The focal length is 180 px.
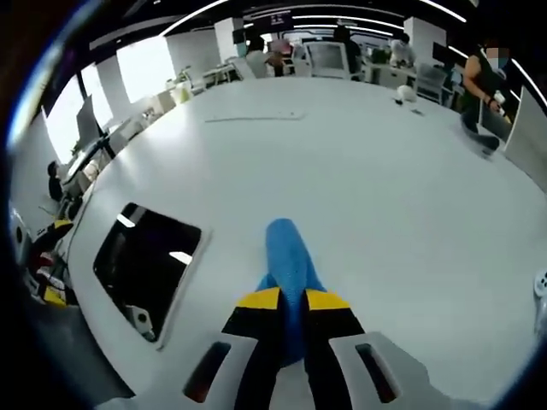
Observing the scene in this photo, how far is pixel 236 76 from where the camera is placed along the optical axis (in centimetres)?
302.3

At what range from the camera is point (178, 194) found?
0.843ft

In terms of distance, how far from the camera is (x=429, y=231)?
172mm

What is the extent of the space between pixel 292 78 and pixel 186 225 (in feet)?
2.936

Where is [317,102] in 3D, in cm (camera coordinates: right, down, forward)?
(9.5, -31.2, 45.3)

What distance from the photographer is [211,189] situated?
0.831ft

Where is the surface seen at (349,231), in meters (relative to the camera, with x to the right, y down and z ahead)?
(0.070, 0.024, 0.188)

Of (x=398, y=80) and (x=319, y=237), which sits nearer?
(x=319, y=237)

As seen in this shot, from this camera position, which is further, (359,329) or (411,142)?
(411,142)

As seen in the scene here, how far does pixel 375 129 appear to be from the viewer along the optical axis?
33.0 cm

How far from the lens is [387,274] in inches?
5.95

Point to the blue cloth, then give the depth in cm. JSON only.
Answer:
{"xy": [290, 256], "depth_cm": 11.8}

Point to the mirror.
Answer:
(145, 265)

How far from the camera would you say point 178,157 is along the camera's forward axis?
1.101 feet

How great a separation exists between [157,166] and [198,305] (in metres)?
0.333

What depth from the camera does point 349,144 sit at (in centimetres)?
29.5

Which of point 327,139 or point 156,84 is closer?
point 327,139

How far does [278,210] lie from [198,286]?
0.127 meters

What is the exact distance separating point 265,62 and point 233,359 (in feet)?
7.126
